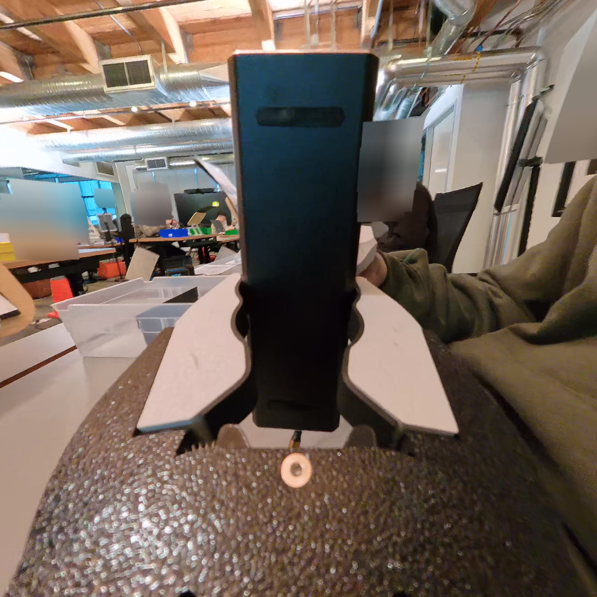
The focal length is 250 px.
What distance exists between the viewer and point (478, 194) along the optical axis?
107.1 centimetres

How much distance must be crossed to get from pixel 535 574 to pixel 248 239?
10.9 cm

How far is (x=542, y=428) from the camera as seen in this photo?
0.180 m

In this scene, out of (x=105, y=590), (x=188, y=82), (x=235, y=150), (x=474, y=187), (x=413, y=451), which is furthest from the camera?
(x=188, y=82)

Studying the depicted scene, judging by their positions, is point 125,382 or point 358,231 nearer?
point 125,382

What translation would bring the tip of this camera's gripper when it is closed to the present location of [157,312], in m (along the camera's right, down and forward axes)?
(-0.221, 0.033, 0.250)

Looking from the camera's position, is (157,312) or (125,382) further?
(157,312)

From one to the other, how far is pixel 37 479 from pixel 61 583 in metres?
0.304

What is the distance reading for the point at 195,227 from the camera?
3.710 meters

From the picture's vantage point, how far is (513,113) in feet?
9.721

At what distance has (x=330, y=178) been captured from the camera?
9.1 cm

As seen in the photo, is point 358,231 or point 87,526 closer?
point 87,526

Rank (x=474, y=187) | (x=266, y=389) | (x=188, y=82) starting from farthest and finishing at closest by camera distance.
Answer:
(x=188, y=82)
(x=474, y=187)
(x=266, y=389)

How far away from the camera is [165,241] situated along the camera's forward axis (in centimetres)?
328.0

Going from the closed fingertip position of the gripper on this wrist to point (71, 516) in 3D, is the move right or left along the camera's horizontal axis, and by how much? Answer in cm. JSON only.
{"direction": "left", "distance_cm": 4.1}

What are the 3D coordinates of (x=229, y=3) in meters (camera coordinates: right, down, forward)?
(-0.806, -3.465, 2.943)

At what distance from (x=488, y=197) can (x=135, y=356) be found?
4.444m

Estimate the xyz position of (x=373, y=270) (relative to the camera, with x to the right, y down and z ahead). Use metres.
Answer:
(0.073, -0.028, 0.242)

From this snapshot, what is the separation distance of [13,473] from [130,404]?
31.4 centimetres

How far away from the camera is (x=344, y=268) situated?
0.341ft

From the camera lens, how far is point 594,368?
194 mm

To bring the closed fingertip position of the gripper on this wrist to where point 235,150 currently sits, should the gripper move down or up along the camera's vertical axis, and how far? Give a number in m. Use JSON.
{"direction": "up", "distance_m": 0.043}

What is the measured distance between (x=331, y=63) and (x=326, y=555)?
0.397 feet

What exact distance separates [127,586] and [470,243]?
458.5 centimetres

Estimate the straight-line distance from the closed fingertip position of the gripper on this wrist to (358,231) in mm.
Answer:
52

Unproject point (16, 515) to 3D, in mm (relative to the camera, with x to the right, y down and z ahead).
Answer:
(-225, 173, 200)

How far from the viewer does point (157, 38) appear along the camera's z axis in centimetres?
301.7
